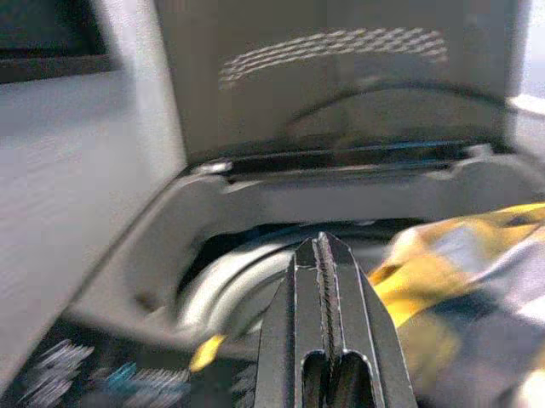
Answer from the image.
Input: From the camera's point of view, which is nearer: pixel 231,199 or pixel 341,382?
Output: pixel 341,382
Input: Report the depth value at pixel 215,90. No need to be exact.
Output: around 467 millimetres
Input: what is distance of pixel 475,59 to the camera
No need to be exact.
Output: around 401 millimetres
